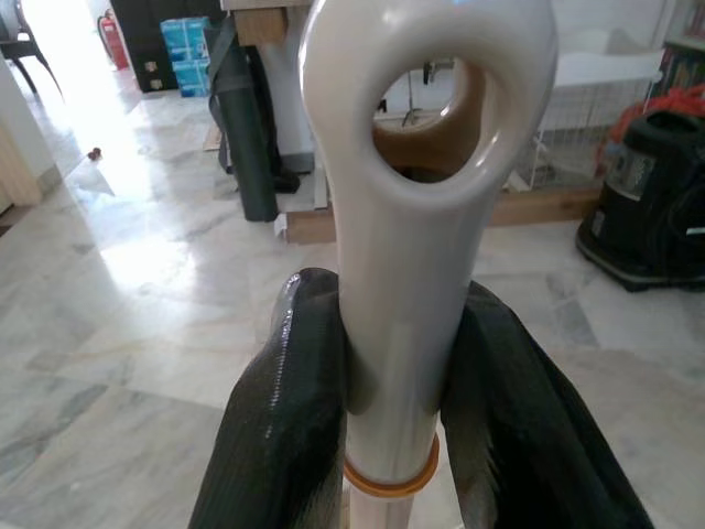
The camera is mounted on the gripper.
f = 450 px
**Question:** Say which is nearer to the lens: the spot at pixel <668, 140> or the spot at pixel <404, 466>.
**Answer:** the spot at pixel <404, 466>

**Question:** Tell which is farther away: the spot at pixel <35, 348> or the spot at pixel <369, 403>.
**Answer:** the spot at pixel <35, 348>

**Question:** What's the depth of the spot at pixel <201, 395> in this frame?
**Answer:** approximately 97.5 cm

